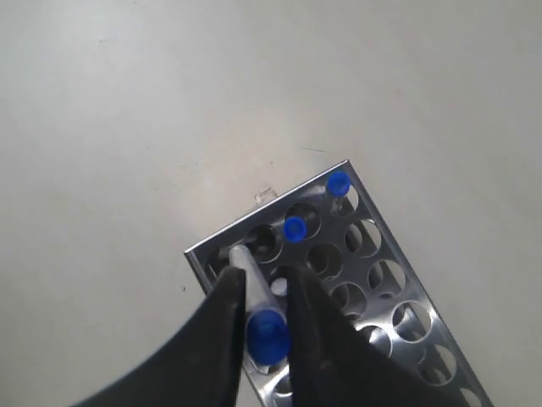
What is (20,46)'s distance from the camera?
0.34 metres

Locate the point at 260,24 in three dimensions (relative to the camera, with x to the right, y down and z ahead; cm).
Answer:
(-0.8, -13.4, 34.8)

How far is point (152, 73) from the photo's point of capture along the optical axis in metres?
0.34

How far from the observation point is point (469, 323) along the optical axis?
1.052 feet

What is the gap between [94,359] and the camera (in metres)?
0.30

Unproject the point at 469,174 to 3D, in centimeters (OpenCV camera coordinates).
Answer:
(16.0, -1.0, 33.8)

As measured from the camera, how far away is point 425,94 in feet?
1.14

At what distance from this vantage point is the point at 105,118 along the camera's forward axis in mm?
328

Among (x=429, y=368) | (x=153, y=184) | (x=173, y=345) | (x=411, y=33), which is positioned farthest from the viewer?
(x=411, y=33)

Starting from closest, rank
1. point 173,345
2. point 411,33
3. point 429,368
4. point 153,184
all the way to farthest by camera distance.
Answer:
point 173,345
point 429,368
point 153,184
point 411,33

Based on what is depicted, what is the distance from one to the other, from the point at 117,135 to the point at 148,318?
141 mm

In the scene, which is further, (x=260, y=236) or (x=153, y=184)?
(x=153, y=184)

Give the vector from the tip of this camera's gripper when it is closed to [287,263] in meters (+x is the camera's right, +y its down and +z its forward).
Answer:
(0.010, 0.011, 0.113)

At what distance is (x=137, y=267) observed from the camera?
312 millimetres

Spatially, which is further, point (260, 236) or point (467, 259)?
point (467, 259)

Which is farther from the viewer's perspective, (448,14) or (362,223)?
(448,14)

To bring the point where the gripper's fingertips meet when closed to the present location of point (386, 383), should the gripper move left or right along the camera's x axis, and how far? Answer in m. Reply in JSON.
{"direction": "right", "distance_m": 0.019}

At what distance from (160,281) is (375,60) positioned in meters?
0.25

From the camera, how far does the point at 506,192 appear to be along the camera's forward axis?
0.34 m

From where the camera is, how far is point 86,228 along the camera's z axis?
315 millimetres

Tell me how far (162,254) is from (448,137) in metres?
0.24

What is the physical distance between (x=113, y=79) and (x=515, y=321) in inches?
14.38

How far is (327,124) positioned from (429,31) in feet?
0.39

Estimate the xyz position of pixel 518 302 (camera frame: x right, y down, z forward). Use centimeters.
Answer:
(19.2, 8.9, 32.5)

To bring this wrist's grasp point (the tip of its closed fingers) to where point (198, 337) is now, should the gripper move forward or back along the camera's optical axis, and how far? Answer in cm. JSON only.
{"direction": "back", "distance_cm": 4.0}

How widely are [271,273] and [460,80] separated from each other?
0.782ft

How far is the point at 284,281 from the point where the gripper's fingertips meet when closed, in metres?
0.11
